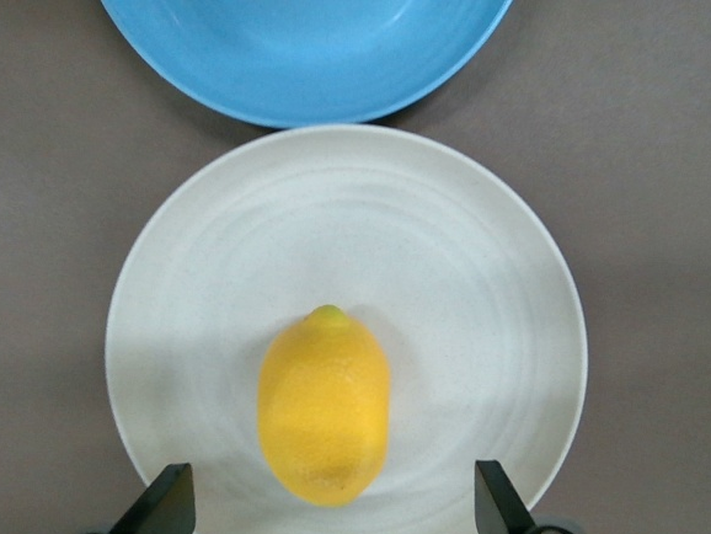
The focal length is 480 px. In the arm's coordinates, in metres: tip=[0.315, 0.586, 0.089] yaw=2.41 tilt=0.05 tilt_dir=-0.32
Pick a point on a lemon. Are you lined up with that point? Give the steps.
Lemon: pixel (322, 402)
Spot straight below the gripper: (341, 440)
Gap right in the picture ≈ -0.008 m
Gap up in the picture ≈ 0.015 m
Picture right, in the arm's axes = (cos(yaw), sin(yaw)) = (cos(2.41), sin(2.41)) = (-0.744, 0.668)
Picture up, in the arm's axes = (-sin(yaw), cos(yaw)) = (-0.668, -0.744)
Move = gap right × picture right + gap up × picture up = -0.008 × (-0.744, 0.668) + 0.015 × (-0.668, -0.744) = (-0.004, -0.017) m
New position = tip + move = (0.315, 0.586) + (-0.004, -0.017) = (0.311, 0.569) m
Distance to move = √((-0.004)² + (-0.017)²) = 0.017 m
Lined up (within 0.02 m)? 0.017 < 0.02, so yes
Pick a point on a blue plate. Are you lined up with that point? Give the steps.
Blue plate: pixel (266, 62)
Spot straight below the gripper: (341, 440)
Gap right in the picture ≈ -0.037 m
Gap up in the picture ≈ 0.160 m
Picture right, in the arm's axes = (cos(yaw), sin(yaw)) = (cos(2.41), sin(2.41)) = (-0.744, 0.668)
Picture up, in the arm's axes = (-sin(yaw), cos(yaw)) = (-0.668, -0.744)
Move = gap right × picture right + gap up × picture up = -0.037 × (-0.744, 0.668) + 0.160 × (-0.668, -0.744) = (-0.079, -0.144) m
New position = tip + move = (0.315, 0.586) + (-0.079, -0.144) = (0.236, 0.442) m
Distance to move = √((-0.079)² + (-0.144)²) = 0.164 m
Lined up (within 0.02 m)? 0.164 ≥ 0.02, so no
